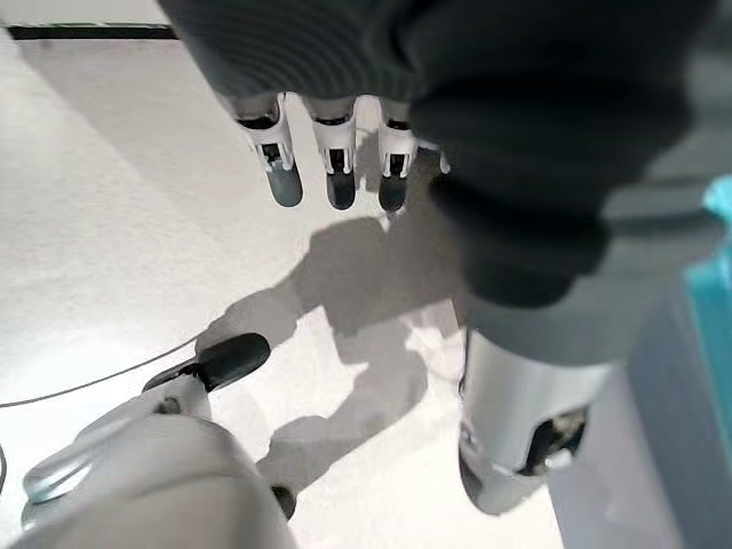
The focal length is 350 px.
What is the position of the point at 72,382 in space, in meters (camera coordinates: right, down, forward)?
(-0.436, 0.122, 0.533)

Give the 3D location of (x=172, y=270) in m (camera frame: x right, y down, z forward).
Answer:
(-0.324, -0.054, 0.603)

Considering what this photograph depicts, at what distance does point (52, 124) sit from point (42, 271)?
235 mm

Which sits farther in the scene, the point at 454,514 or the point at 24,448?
the point at 454,514

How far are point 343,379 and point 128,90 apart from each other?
63.3 cm

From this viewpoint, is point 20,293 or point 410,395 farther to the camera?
point 410,395

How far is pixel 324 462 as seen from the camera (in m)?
0.68

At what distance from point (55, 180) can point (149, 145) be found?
148 mm

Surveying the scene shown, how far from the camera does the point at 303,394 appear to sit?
671 millimetres

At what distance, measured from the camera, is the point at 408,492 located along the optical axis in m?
0.74

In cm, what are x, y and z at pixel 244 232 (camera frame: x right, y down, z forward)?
(-21.8, -12.9, 65.2)

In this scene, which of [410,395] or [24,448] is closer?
[24,448]

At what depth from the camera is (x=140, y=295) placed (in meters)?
0.58

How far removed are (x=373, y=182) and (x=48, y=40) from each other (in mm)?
584

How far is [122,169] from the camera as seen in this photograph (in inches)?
23.11

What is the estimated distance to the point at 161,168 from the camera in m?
0.61

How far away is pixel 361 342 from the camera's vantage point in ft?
2.36

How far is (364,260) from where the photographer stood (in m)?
0.73

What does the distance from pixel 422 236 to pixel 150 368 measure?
1.930 feet

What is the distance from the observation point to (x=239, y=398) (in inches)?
24.76

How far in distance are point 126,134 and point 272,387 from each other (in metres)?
0.50
